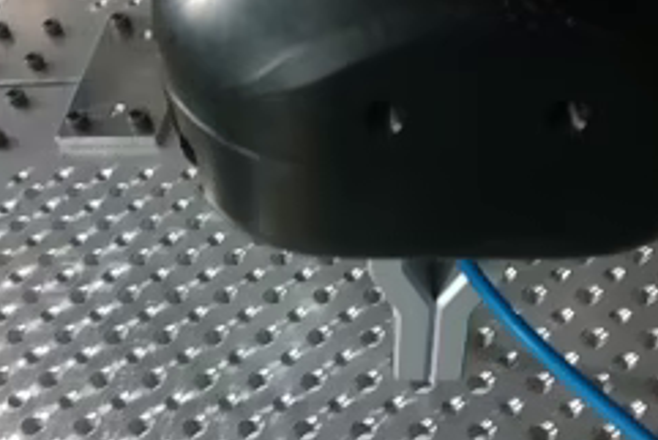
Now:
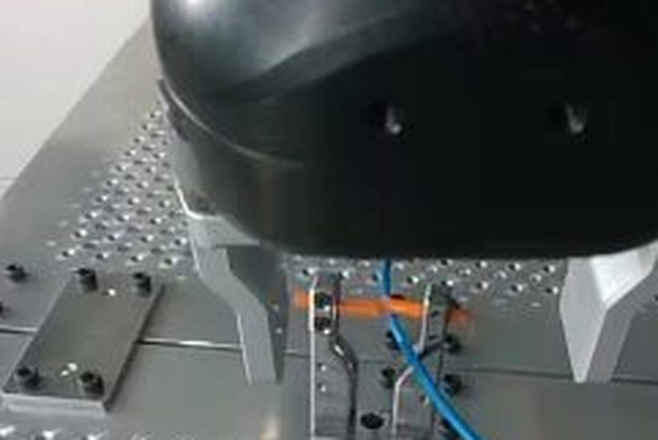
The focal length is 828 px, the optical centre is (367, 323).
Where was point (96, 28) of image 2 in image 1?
out of view
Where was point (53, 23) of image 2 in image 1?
out of view
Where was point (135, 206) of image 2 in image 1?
out of view
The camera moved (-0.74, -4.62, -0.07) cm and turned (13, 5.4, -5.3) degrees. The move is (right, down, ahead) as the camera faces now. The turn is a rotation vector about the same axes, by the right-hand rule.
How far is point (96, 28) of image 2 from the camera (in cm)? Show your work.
In image 1: out of view, so can't triangulate
Depth by eye ≈ 155.7 cm
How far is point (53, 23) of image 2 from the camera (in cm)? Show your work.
In image 1: out of view, so can't triangulate
Depth by eye ≈ 156.0 cm
